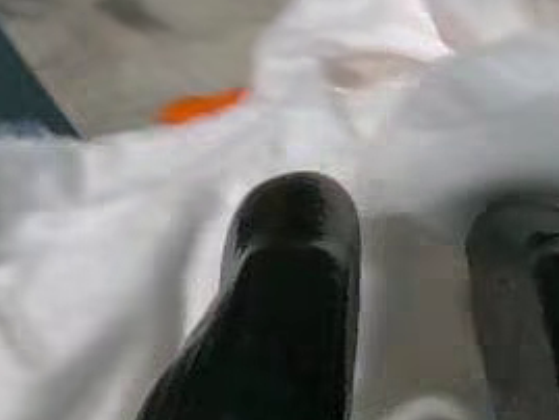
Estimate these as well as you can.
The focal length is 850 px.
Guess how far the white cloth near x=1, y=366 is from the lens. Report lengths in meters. 0.171m
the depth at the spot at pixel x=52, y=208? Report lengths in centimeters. 21.3cm
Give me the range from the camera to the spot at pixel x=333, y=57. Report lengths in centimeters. 21.8cm
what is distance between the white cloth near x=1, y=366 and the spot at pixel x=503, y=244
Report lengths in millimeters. 120mm
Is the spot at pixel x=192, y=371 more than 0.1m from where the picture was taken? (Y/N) N
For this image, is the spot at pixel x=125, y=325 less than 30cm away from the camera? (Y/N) Y
